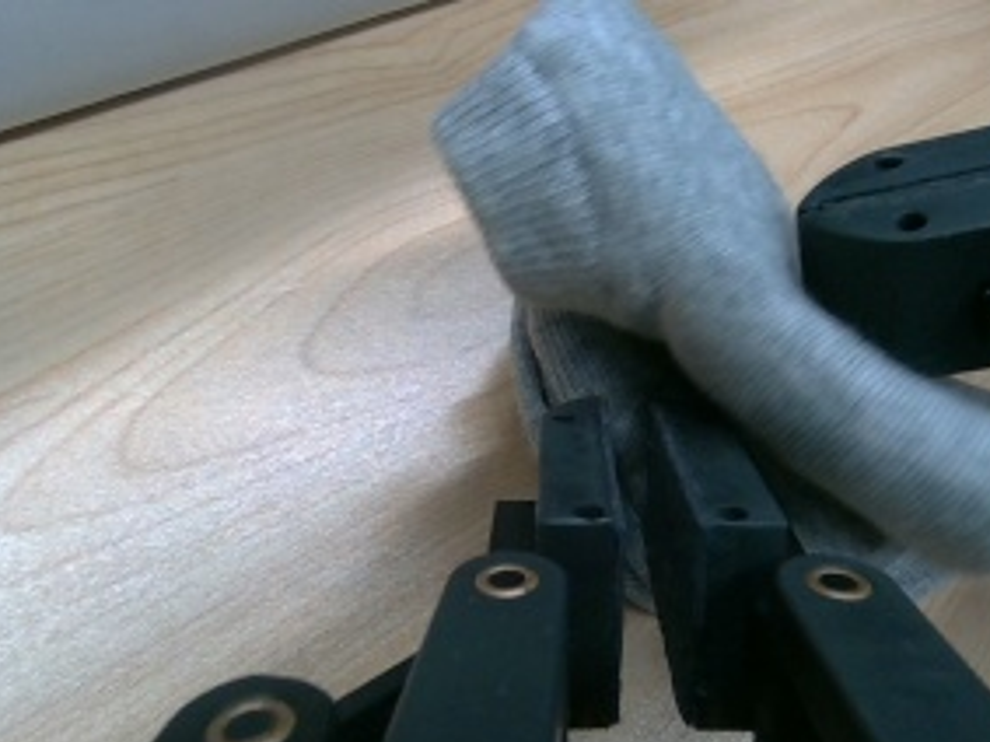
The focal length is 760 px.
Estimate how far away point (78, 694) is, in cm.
8.7
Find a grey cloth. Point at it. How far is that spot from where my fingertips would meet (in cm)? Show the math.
Where the fingertips would meet: at (617, 471), depth ≈ 11.4 cm
Grey cloth: at (617, 183), depth ≈ 7.7 cm
Forward = object depth - fingertip depth = 7.7 - 11.4 = -3.7 cm
Right of the fingertips ≈ -0.3 cm
Down from the fingertips ≈ -3.1 cm
Total distance = √(forward² + right² + down²) = √((-3.7)² + (-0.3)² + (-3.1)²) = 4.8 cm
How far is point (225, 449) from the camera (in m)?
0.107
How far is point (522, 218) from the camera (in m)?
0.081
